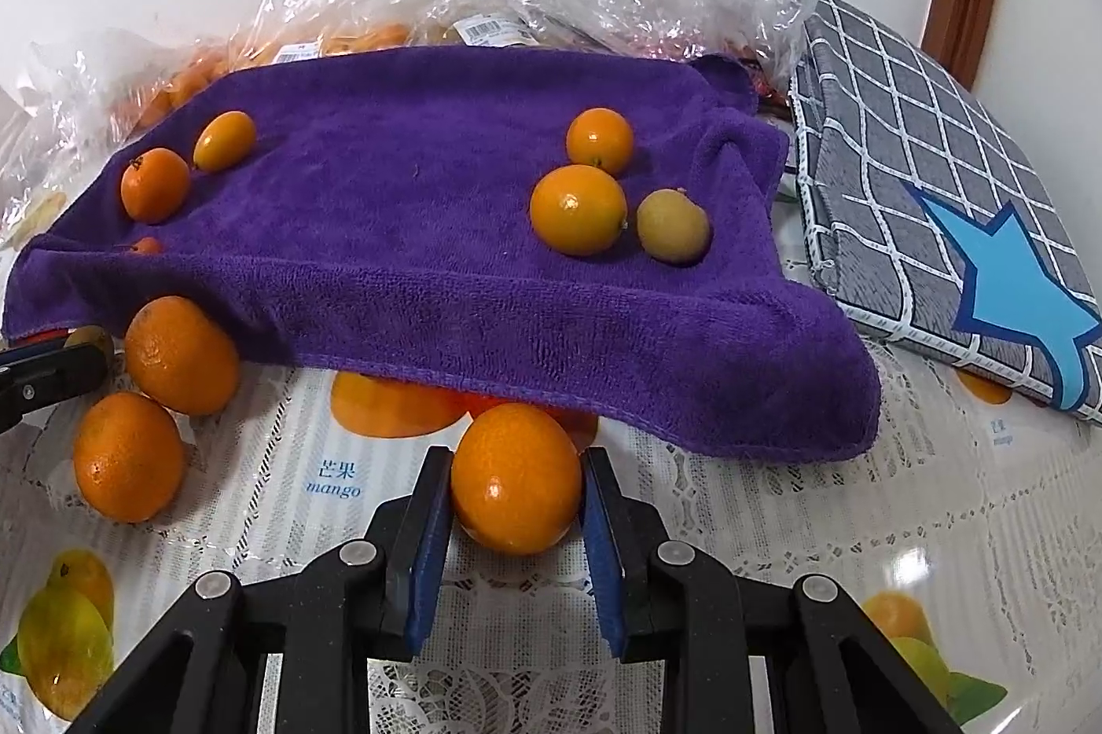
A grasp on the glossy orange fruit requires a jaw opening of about 3.0cm.
